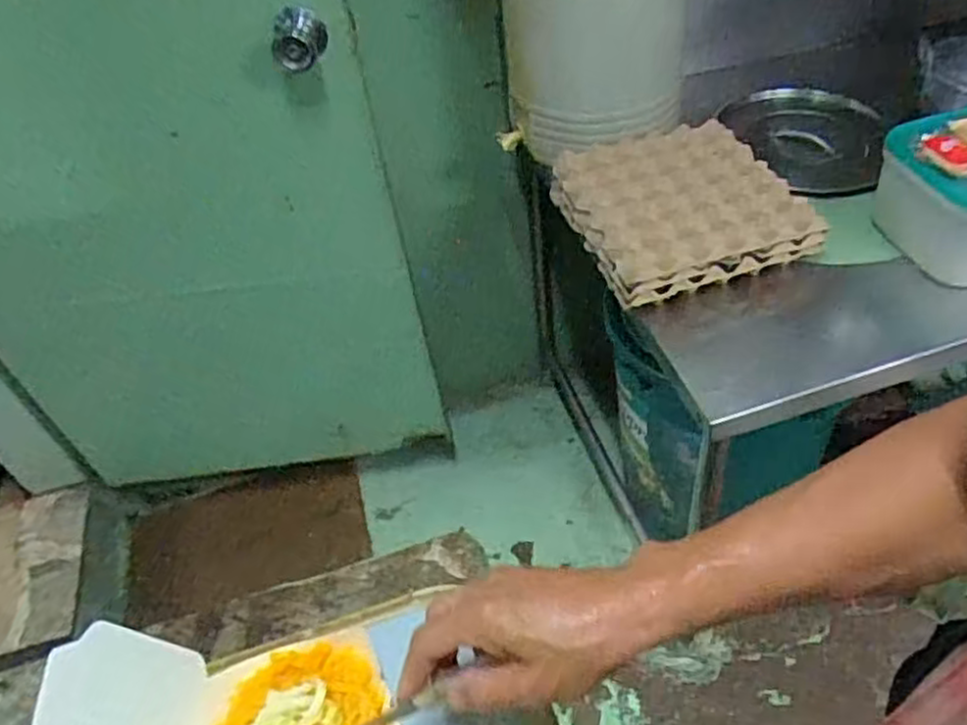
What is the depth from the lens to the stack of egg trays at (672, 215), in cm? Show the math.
Opposite edges: (554, 164), (825, 239)
Real size across the line of sight ≈ 39.7 cm
Size in pixels = sqrt((825 - 554)^2 + (239 - 164)^2) = 281 px
Focal length ≈ 730 px
Depth = focal length * real size / size in pixels = 730 * 39.7 / 281 = 103.1 cm
